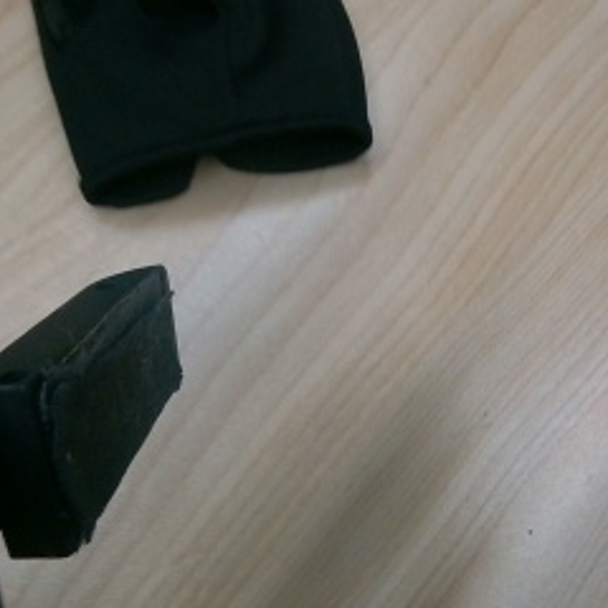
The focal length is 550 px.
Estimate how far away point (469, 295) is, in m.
0.158
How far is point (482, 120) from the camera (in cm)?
18.3
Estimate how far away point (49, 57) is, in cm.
15.8
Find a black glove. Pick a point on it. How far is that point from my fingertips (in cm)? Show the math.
Where the fingertips would meet: pixel (422, 335), depth ~ 11.2 cm
Black glove: pixel (188, 79), depth ~ 15.3 cm
Ahead = object depth - fingertip depth = 15.3 - 11.2 = 4.1 cm
Right of the fingertips ~ -6.2 cm
Down from the fingertips ~ -6.9 cm
Distance = sqrt(ahead**2 + right**2 + down**2) = sqrt(4.1**2 + (-6.2)**2 + (-6.9)**2) = 10.1 cm
